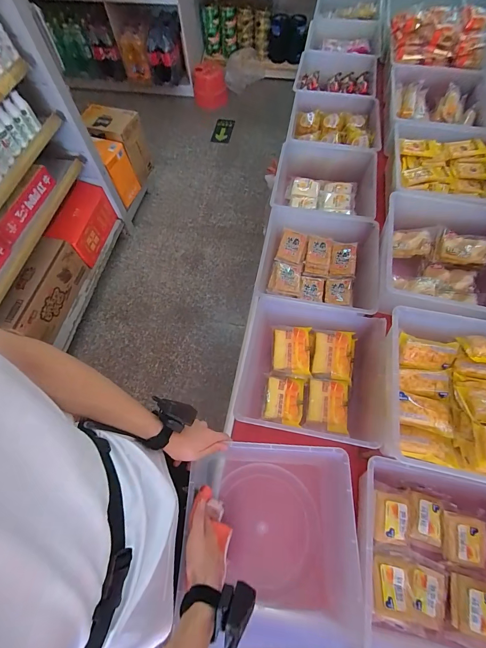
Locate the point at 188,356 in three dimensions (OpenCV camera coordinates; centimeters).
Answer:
(-27.8, 16.4, 156.0)

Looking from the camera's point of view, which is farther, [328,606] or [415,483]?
[415,483]

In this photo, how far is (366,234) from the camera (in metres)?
0.846

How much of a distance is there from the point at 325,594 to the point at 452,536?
270mm

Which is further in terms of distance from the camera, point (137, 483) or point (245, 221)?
point (245, 221)

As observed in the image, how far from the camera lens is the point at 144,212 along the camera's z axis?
1.963 meters

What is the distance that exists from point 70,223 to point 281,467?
4.972 feet

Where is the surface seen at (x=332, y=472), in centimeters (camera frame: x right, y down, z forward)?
(19.4, 32.4, 66.7)

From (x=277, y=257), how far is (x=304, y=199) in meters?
0.291

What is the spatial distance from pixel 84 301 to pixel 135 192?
72.4cm

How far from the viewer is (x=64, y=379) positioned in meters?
0.397

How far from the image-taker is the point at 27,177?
1245mm

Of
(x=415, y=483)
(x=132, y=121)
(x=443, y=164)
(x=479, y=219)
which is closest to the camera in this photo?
(x=415, y=483)

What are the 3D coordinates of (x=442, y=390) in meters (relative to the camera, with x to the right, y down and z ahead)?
(0.396, 0.132, 0.609)

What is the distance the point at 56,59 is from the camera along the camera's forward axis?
1.171 metres

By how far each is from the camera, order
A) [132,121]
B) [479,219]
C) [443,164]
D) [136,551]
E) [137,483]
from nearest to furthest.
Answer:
[136,551] → [137,483] → [479,219] → [443,164] → [132,121]

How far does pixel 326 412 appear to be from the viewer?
28.37 inches

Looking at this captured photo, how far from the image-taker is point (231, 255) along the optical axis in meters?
1.817

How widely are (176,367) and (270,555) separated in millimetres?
1022

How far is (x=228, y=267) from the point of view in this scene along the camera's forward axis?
5.828 ft

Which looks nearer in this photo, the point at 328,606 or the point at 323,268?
the point at 328,606

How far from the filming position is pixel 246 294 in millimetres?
1682

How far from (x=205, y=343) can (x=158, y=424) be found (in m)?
1.092
